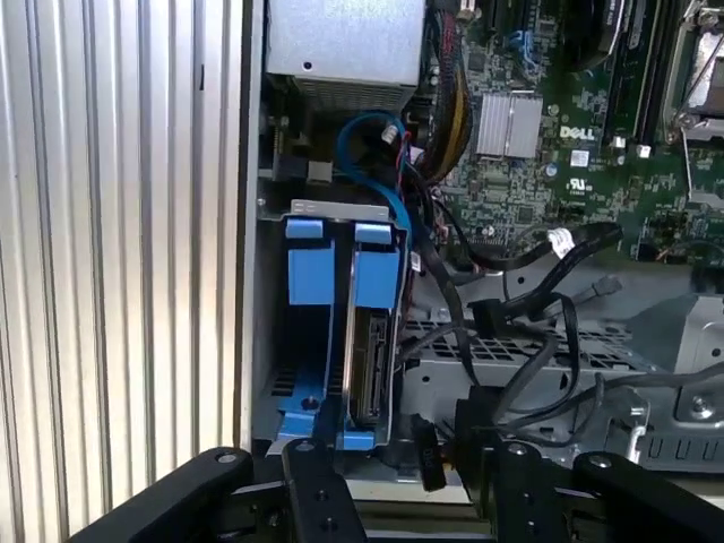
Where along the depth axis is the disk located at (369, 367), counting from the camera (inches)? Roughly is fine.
9 in.
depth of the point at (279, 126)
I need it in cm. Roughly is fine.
21 cm.
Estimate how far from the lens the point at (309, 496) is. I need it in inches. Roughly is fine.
3 in.
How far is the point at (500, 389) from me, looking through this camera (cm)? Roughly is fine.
28 cm.
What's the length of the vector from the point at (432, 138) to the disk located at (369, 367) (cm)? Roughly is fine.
14 cm.
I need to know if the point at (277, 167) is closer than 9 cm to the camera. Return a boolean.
False
